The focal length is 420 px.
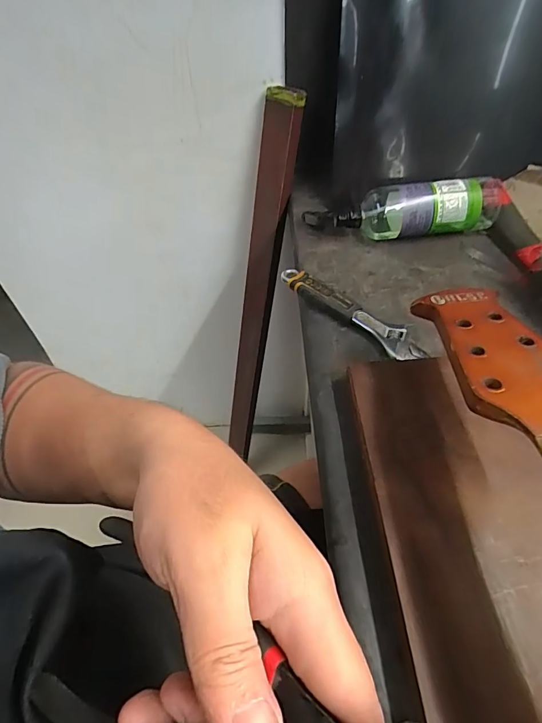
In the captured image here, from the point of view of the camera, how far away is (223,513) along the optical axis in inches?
6.48

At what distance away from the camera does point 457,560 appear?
28.7 centimetres

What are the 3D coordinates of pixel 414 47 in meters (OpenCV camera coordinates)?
(0.174, -0.381, 0.509)

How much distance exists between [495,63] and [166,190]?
0.570m

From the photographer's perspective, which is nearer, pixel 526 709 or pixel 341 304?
pixel 526 709

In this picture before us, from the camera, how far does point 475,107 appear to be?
748 mm

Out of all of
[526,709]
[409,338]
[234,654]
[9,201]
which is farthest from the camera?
[9,201]

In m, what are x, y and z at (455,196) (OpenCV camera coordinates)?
(0.230, -0.205, 0.522)

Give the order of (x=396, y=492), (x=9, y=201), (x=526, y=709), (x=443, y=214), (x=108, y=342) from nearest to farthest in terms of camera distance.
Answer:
1. (x=526, y=709)
2. (x=396, y=492)
3. (x=443, y=214)
4. (x=9, y=201)
5. (x=108, y=342)

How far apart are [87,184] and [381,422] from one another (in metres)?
0.632

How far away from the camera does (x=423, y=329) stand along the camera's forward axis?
1.493 feet

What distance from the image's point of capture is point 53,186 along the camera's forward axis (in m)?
0.725

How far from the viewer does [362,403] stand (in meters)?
0.375

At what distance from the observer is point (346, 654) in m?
0.149

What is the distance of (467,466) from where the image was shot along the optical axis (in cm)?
33.1

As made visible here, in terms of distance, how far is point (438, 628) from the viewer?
258 millimetres

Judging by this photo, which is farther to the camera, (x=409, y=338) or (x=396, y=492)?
(x=409, y=338)

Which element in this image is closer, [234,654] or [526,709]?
[234,654]

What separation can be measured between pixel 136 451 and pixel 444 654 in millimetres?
216

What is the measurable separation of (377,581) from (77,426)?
234 millimetres

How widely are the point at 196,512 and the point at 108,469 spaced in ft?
0.355

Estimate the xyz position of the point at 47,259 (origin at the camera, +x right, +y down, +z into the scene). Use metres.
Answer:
(-0.464, -0.210, 0.871)

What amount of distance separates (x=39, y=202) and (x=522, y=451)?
2.734ft
